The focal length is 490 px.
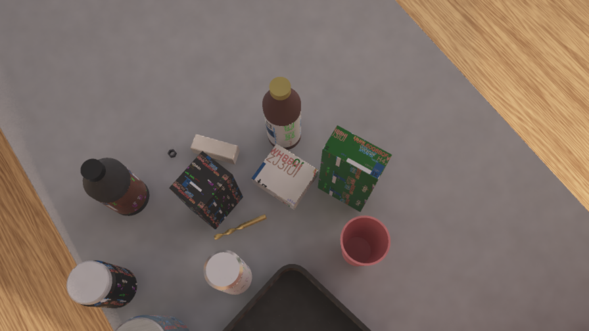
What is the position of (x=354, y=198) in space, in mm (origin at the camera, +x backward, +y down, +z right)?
(-752, 51, 93)

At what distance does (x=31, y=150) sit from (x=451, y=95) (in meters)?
0.74

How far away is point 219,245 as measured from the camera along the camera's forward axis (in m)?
0.79

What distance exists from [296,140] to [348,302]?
275 mm

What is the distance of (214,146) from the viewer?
2.673 feet

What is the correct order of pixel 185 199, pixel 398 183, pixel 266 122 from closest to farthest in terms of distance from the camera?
1. pixel 185 199
2. pixel 266 122
3. pixel 398 183

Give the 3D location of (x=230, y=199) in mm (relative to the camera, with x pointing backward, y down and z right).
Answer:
(-758, 53, -100)

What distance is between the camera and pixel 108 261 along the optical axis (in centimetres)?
78.6

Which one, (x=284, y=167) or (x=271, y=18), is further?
(x=271, y=18)

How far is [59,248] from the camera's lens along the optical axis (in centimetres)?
150.5

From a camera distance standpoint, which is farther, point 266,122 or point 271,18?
point 271,18

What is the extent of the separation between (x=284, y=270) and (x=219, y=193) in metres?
0.16

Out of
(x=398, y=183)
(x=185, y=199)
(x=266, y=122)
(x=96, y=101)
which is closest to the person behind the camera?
(x=185, y=199)

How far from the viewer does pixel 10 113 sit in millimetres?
868

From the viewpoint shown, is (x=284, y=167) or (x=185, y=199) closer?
(x=185, y=199)

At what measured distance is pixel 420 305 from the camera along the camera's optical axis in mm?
759

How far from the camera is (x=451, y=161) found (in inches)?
32.65

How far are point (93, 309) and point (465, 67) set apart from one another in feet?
4.69

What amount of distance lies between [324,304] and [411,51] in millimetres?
478

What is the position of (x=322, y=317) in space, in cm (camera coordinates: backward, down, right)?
(-75.2, 23.5, 4.3)

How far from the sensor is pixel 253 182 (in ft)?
2.69

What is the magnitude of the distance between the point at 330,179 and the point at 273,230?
0.14m

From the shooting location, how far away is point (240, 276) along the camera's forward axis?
0.65m
